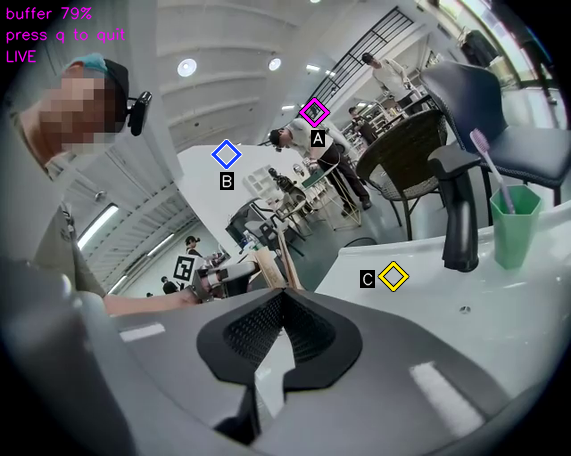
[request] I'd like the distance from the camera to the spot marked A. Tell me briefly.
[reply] Around 436.1 centimetres.
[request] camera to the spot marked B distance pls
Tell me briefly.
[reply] About 304.1 centimetres from the camera.
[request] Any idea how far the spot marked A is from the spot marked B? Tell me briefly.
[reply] The distance is about 391.5 centimetres.
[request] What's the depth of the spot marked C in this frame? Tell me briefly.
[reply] The depth is 19.8 centimetres.
